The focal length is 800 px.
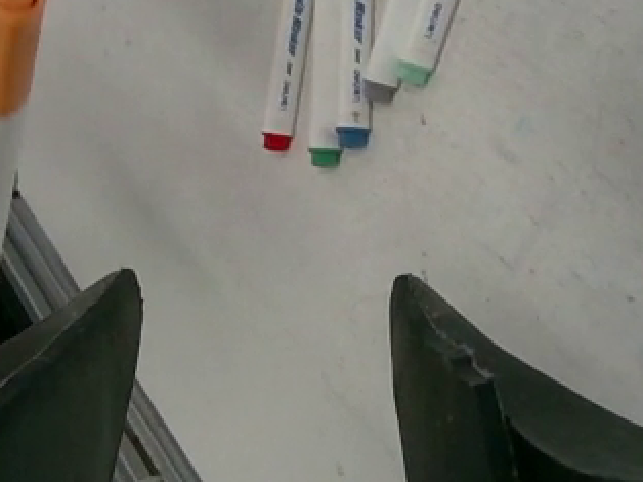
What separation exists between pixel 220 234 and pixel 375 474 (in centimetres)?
13.0

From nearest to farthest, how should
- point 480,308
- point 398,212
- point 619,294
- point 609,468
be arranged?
point 609,468
point 619,294
point 480,308
point 398,212

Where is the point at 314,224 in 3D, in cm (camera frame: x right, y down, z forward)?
(-0.3, -0.7, 32.9)

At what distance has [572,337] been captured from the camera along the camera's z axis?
254 mm

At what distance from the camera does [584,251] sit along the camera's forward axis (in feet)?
0.823

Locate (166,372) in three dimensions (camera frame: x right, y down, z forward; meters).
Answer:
(-0.077, 0.065, 0.399)

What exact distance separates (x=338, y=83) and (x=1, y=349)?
0.221m

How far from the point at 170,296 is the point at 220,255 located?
0.043 m

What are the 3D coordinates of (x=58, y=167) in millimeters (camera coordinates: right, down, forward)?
(-158, -45, 476)

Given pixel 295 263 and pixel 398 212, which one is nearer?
pixel 398 212

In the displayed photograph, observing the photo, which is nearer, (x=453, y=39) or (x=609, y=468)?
(x=609, y=468)

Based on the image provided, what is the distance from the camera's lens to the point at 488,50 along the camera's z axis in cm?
27.4

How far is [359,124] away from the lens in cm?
30.4

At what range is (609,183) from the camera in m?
0.246

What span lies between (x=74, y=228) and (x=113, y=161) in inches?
2.17

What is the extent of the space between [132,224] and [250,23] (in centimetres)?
12.9

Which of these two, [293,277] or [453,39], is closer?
[453,39]

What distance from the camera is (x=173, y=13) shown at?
1.304 ft

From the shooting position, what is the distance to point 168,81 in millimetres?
400

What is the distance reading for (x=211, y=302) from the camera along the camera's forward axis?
0.375 m

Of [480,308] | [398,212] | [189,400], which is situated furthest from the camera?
[189,400]

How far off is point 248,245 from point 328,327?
5.8cm

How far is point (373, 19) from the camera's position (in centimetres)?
30.8
